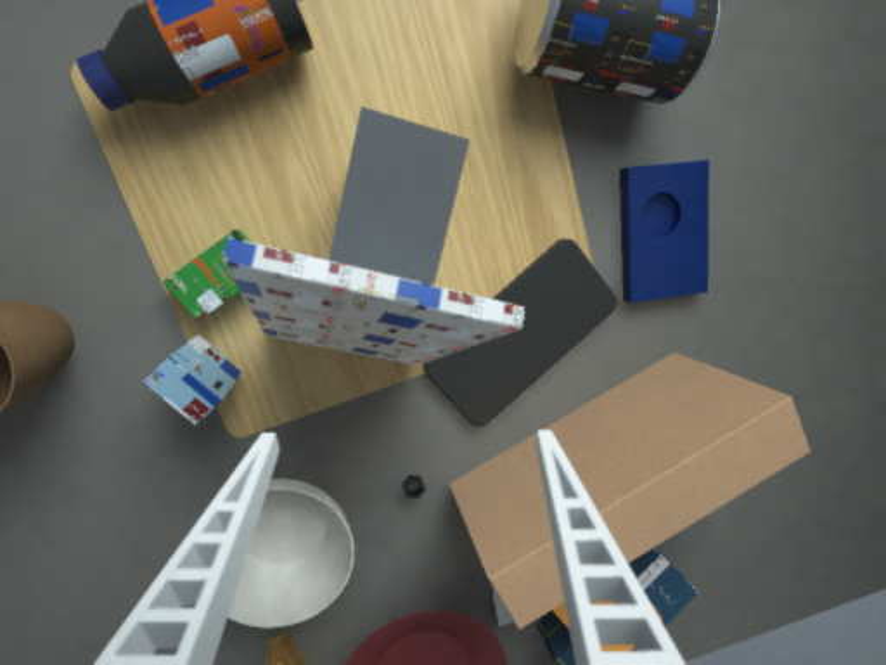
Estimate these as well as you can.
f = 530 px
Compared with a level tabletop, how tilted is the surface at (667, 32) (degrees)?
15°
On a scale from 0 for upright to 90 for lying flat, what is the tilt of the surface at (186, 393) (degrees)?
90°
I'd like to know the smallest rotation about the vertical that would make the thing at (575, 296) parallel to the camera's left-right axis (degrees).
40°
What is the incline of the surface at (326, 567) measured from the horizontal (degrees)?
60°
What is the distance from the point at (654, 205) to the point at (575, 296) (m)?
0.095 meters
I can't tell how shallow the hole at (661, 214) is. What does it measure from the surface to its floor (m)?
0.008 meters
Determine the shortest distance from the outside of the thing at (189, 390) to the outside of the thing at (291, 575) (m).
0.059 meters
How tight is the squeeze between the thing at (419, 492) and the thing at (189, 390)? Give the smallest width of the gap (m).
0.151 meters
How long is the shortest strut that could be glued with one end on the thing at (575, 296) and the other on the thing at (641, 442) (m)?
0.032 meters
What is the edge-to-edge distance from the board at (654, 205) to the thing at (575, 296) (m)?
0.009 meters
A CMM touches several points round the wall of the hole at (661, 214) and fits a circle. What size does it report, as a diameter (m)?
0.034 meters
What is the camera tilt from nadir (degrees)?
15°
